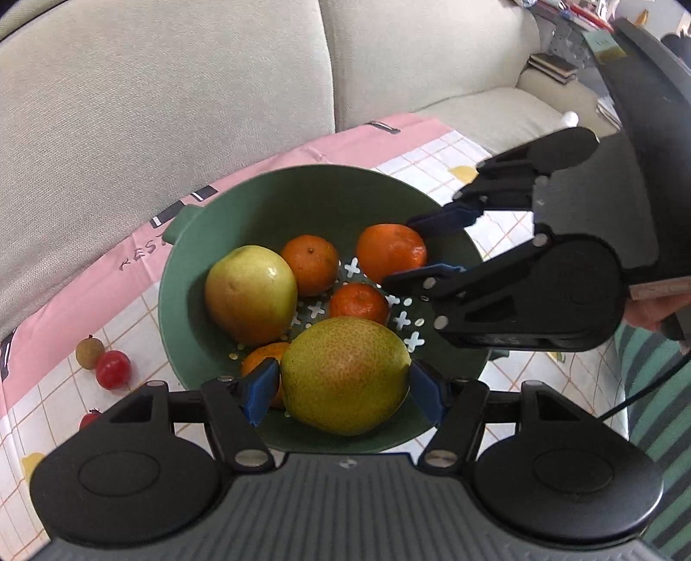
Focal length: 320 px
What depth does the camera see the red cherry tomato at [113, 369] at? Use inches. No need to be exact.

7 inches

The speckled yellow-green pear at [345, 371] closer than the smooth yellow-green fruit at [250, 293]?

yes

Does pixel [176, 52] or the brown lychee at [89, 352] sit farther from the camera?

pixel [176, 52]

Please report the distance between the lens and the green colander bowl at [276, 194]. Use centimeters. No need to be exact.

22 centimeters

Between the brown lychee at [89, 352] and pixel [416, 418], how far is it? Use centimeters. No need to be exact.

24 centimeters

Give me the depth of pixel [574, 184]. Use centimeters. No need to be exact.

11 centimeters

